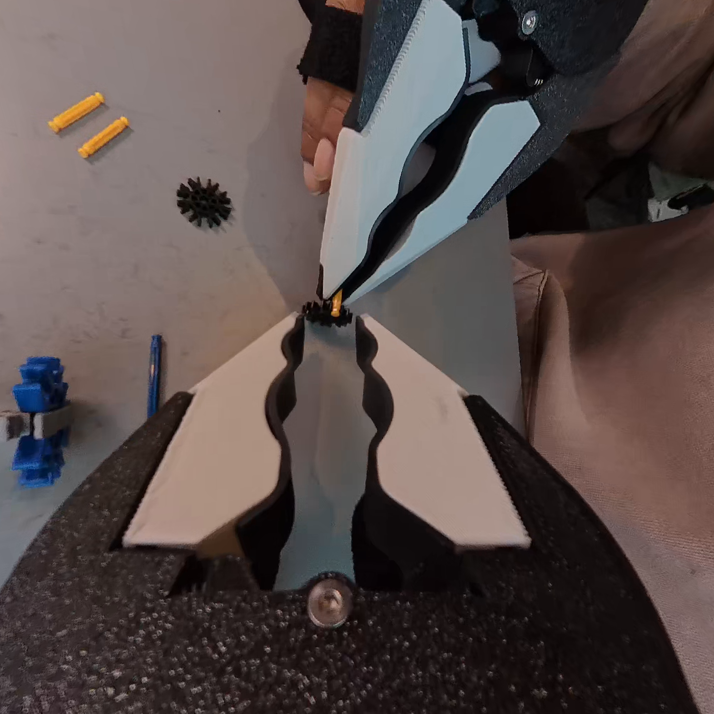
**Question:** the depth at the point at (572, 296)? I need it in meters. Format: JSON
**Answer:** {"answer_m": 0.29}

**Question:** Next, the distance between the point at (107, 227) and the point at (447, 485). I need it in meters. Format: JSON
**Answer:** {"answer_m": 0.16}

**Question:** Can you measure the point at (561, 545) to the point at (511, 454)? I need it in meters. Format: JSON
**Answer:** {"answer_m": 0.02}

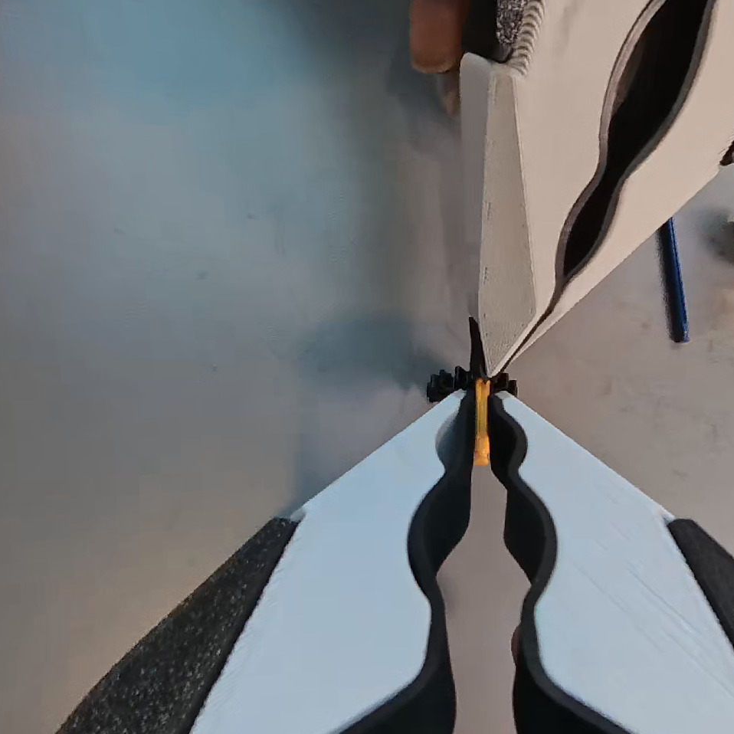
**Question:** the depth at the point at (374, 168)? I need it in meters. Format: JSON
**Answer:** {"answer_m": 0.18}

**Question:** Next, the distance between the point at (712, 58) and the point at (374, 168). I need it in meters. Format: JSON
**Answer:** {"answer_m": 0.09}

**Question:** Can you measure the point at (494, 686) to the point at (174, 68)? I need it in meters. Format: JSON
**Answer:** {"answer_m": 0.18}

